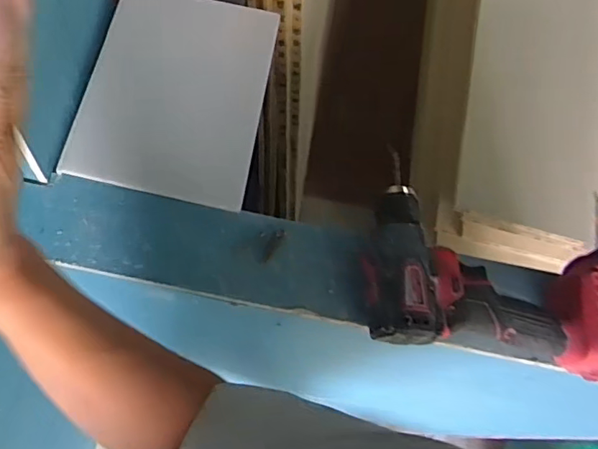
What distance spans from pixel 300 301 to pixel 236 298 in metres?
0.061

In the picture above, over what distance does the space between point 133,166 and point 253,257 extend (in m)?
0.156

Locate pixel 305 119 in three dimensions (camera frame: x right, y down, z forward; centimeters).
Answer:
(1.4, -34.2, 178.5)

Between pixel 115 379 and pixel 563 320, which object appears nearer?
pixel 115 379

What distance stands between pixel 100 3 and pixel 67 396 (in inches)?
16.87

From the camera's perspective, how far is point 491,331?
1.684 feet

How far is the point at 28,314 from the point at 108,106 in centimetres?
31.0

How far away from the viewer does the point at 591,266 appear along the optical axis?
524 millimetres

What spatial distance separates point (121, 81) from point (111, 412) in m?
0.357

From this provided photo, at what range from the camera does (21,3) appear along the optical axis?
24.0 cm

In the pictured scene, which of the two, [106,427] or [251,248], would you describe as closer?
[106,427]

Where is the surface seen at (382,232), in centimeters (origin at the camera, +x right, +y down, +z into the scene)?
(7.5, 0.7, 54.1)

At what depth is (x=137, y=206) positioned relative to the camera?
1.752 ft

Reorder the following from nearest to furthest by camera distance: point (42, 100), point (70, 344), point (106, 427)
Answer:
1. point (70, 344)
2. point (106, 427)
3. point (42, 100)

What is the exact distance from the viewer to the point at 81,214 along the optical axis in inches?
20.59

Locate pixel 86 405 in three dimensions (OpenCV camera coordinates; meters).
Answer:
(-0.145, 0.124, 0.360)

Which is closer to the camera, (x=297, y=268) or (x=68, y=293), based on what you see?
(x=68, y=293)

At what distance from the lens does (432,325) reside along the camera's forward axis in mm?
487

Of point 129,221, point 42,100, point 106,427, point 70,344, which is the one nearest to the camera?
point 70,344

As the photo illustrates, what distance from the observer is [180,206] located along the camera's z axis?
1.770 ft

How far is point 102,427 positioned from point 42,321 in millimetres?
100

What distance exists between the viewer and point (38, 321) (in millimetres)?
315

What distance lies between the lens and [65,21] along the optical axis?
487 millimetres
